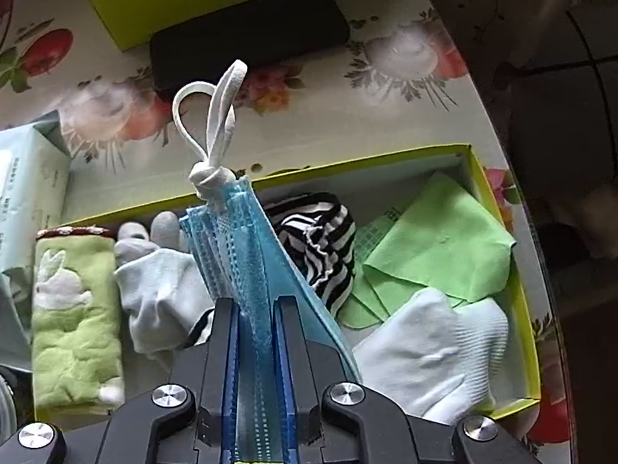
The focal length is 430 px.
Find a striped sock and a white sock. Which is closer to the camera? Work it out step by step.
Striped sock: pixel (322, 242), depth ≈ 21.6 cm
White sock: pixel (434, 347), depth ≈ 18.6 cm
Comparison: 18.6 < 21.6
Closer to the camera: white sock
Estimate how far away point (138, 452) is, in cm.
6.2
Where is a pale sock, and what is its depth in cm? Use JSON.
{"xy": [161, 291], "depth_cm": 21.0}
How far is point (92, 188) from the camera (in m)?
0.314
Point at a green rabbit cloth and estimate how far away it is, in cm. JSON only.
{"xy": [73, 319], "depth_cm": 23.1}
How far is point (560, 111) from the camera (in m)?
0.424
